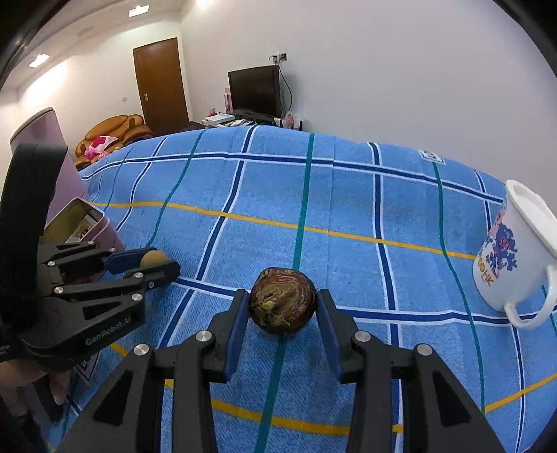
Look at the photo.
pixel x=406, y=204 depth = 19.2 cm
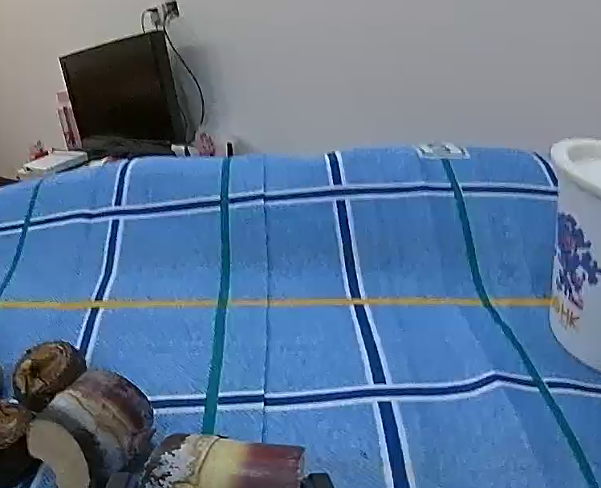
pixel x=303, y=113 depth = 150.5 cm
